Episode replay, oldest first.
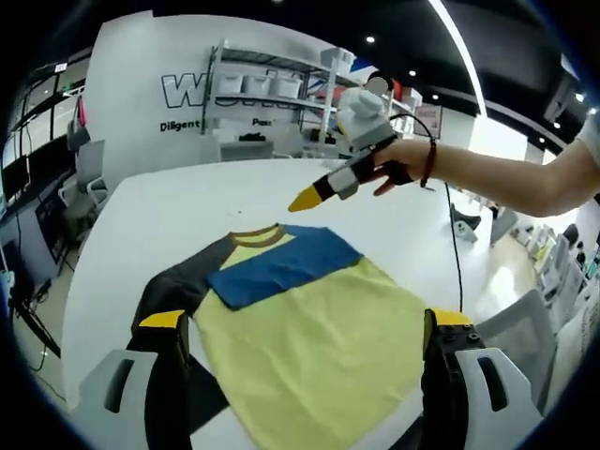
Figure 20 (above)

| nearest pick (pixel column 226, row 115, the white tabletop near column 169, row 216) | The white tabletop near column 169, row 216 |
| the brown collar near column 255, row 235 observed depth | 44 centimeters |
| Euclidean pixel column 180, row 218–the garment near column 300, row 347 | 43 centimeters |
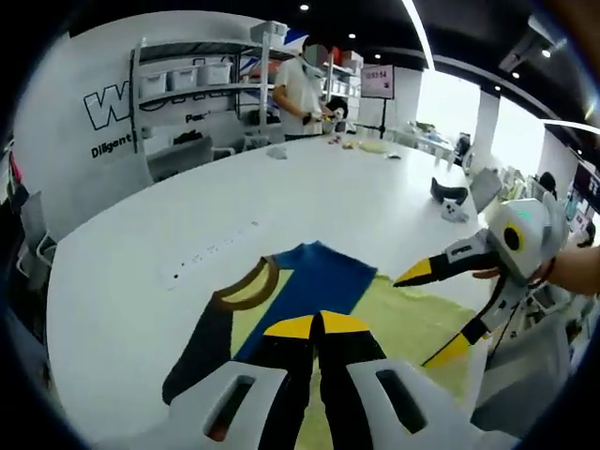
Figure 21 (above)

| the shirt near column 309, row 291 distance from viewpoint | 32 centimeters |
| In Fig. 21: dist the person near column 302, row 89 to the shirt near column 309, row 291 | 145 centimeters |
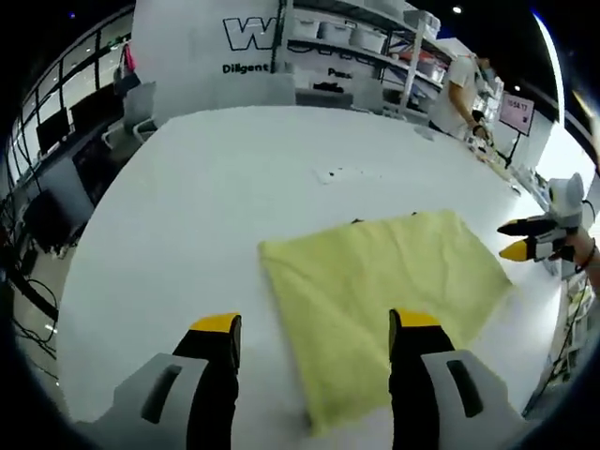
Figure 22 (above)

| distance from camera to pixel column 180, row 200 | 26 centimeters |
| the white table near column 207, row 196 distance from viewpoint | 28 centimeters |
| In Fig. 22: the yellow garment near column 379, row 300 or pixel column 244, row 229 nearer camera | The yellow garment near column 379, row 300 |
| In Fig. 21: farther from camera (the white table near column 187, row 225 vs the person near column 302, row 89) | The person |
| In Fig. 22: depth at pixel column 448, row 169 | 51 centimeters |
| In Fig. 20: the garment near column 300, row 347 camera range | 23 centimeters |
